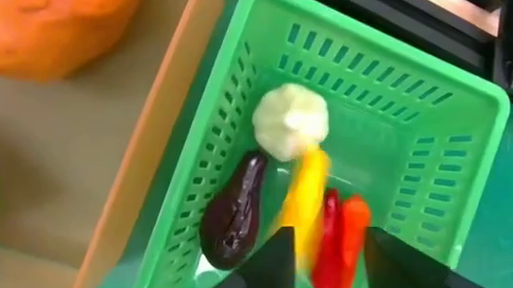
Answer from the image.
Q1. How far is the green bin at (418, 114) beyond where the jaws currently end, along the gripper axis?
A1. Roughly 75 mm

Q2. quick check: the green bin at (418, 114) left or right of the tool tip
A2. Right

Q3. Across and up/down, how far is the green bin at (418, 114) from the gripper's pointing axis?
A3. Right by 45 mm, up by 30 mm

